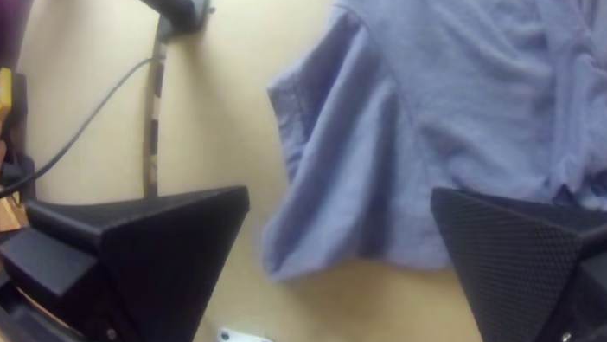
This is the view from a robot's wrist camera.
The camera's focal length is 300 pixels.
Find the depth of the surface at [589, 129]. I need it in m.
around 0.14 metres
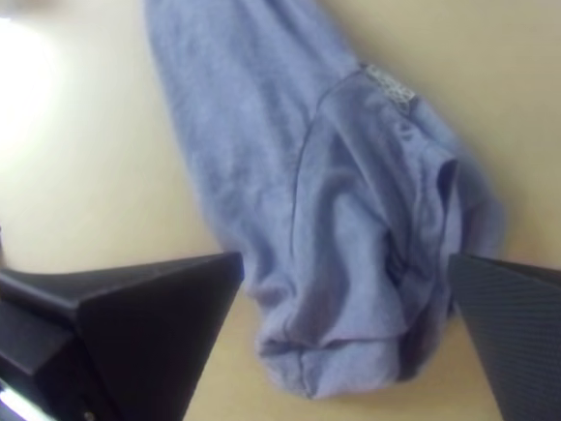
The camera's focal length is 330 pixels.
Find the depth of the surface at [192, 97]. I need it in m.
around 0.25 metres
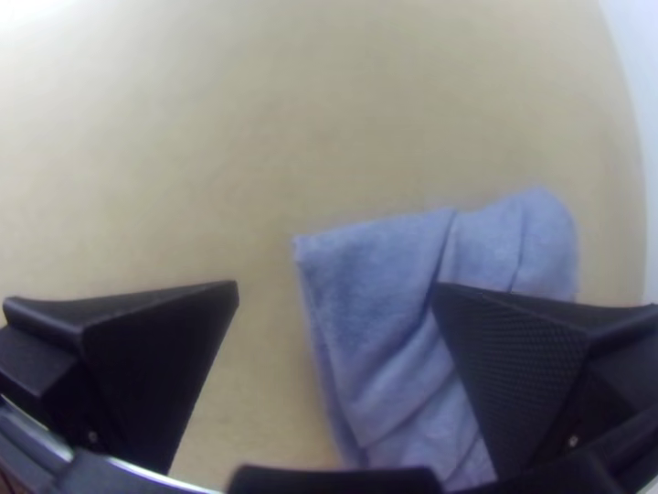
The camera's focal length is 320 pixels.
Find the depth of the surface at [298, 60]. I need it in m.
around 0.14 metres
